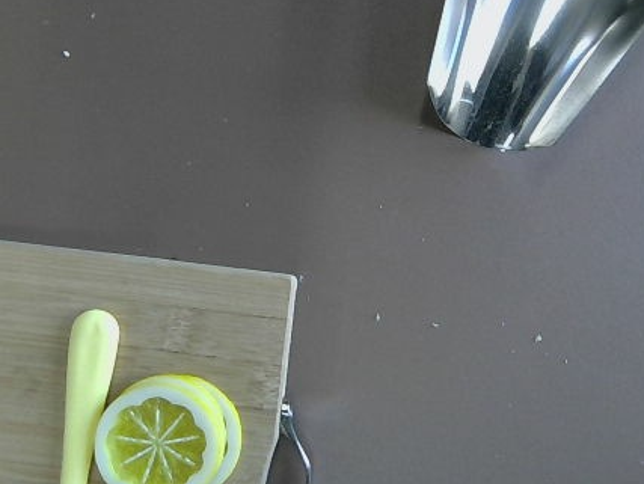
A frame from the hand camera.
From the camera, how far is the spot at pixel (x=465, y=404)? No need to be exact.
The camera is 35cm from the spot at pixel (x=465, y=404).
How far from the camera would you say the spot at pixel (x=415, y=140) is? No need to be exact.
It's about 34cm away.
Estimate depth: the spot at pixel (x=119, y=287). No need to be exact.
Its depth is about 34cm.
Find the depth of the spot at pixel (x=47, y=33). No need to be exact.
Looks like 35cm.
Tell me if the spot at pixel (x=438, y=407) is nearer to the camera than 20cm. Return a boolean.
false
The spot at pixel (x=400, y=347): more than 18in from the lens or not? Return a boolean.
false
